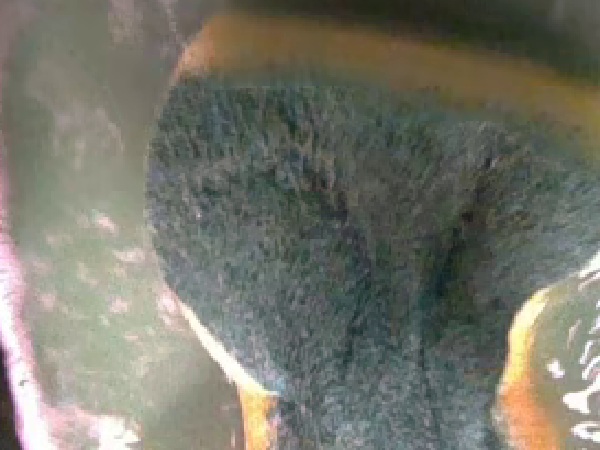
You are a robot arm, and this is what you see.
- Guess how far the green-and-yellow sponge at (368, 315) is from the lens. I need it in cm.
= 9.1
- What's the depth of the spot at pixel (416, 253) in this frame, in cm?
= 8.8
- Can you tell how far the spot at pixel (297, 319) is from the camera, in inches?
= 3.6
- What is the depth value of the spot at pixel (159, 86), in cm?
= 11.3
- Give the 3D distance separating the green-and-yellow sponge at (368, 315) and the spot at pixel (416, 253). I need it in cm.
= 1.0
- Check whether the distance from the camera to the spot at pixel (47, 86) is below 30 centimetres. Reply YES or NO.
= YES
